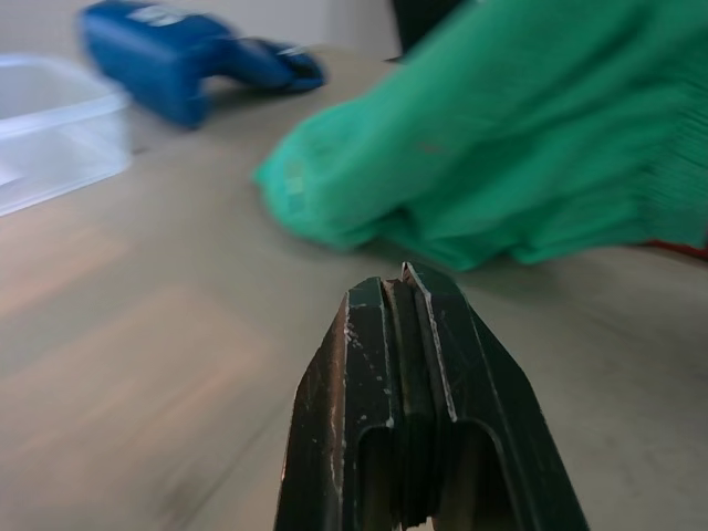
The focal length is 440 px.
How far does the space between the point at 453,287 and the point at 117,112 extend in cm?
37.3

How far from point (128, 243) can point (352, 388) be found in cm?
29.8

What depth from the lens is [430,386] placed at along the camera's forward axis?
0.203ft

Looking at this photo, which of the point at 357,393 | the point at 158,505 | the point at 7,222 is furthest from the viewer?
the point at 7,222

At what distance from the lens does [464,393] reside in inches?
2.29

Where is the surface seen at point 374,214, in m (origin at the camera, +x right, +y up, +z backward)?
(0.012, 0.029, -0.255)

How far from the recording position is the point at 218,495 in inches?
7.09

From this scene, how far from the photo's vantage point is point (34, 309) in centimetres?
25.2

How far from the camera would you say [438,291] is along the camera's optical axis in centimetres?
7.6

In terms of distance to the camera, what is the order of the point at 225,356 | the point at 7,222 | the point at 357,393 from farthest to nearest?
the point at 7,222
the point at 225,356
the point at 357,393

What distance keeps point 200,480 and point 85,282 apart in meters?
0.160

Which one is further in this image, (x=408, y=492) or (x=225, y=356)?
(x=225, y=356)

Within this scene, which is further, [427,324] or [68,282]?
[68,282]

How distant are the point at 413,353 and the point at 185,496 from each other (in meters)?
0.160

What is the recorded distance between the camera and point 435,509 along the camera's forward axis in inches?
2.53

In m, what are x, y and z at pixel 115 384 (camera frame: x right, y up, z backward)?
(-0.121, -0.061, -0.218)

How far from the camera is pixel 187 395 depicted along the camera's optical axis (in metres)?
0.217

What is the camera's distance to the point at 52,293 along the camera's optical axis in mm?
263

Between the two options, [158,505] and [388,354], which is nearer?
[388,354]

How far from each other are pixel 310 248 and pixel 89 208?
0.180 metres

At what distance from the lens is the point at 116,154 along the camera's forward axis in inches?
14.45

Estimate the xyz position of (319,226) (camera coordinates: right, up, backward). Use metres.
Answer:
(-0.023, 0.024, -0.279)

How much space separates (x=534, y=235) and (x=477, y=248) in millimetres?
40
